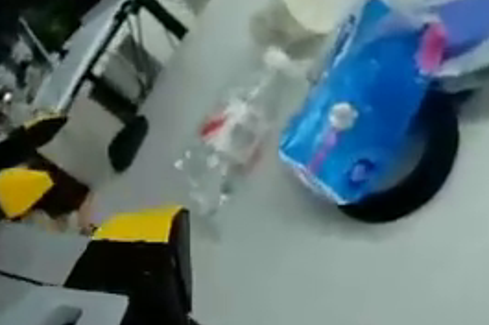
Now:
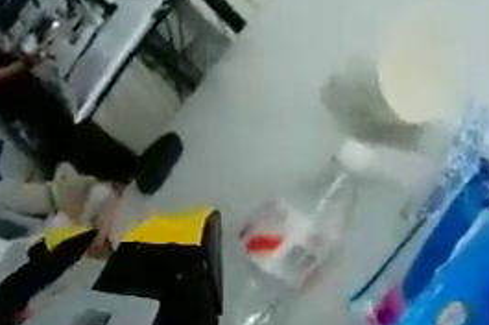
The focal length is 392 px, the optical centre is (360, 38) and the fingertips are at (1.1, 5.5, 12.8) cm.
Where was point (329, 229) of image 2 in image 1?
[262, 114]
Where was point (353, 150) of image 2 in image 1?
[274, 55]
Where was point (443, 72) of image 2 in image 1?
out of view
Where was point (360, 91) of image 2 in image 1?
[273, 15]
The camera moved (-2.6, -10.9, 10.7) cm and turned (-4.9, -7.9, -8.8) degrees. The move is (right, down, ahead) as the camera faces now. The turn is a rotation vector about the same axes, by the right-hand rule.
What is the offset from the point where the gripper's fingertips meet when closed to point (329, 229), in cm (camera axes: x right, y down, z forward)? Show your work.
Match in image 1: (262, 114)
Lens distortion: too large to triangulate
Depth ≈ 26.3 cm
Right of the camera ≈ -2.3 cm
Down from the camera ≈ 14.1 cm
From the fingertips = (right, down, depth) - fingertips = (-2.3, 14.1, 26.3) - (1.1, 5.5, 12.8) = (-3.4, 8.6, 13.5) cm
Would closing now pinch that exact spot? no
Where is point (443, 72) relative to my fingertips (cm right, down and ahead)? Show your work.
Match in image 1: out of view, so can't triangulate
Depth ≈ 31.5 cm
Right of the camera = (x - centre x) · depth / focal length = (443 - 360) · 31.5 / 392 = 6.7 cm
Down from the camera = (y - centre y) · depth / focal length = (72 - 38) · 31.5 / 392 = 2.7 cm
From the fingertips = (right, down, depth) - fingertips = (6.7, 2.7, 31.5) - (1.1, 5.5, 12.8) = (5.6, -2.8, 18.7) cm
Would closing now pinch that exact spot? no
